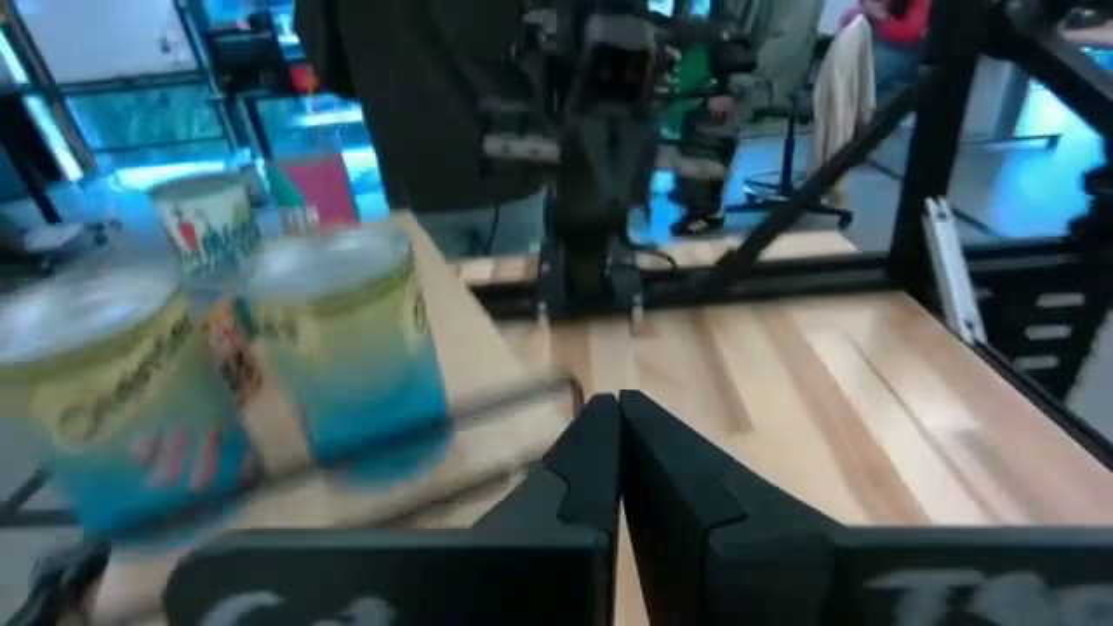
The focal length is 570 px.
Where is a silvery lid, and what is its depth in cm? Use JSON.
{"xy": [306, 268], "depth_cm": 21.1}
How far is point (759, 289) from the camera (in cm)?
63.7
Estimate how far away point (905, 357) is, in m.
0.527
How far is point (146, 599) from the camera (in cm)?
20.8
